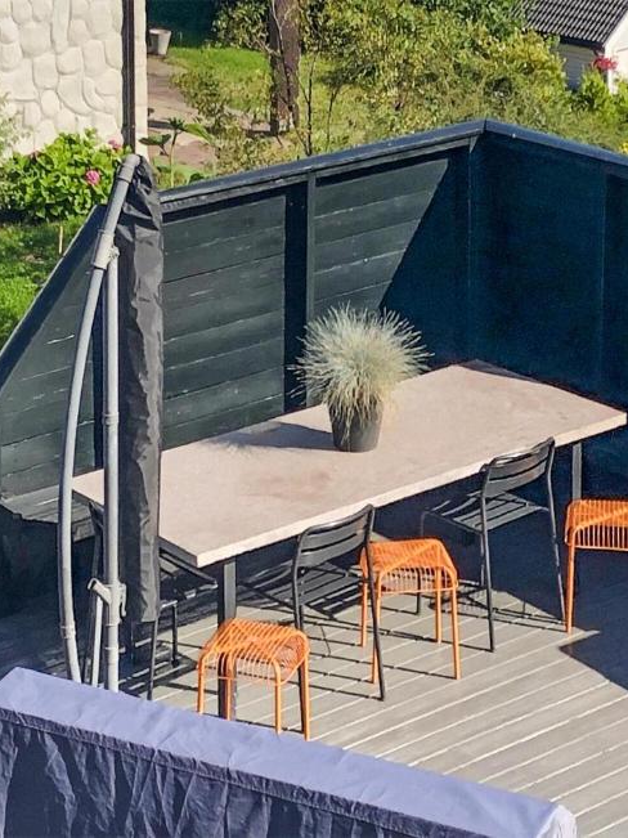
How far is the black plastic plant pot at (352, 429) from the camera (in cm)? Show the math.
Opposite edges: (329, 420), (382, 420)
True span ≈ 21.5 cm
Span in the image = 382 - 329 = 53 px
Focal length ≈ 2150 px
Depth = focal length × true span / span in the image = 2150 × 21.5 / 53 = 872.2 cm
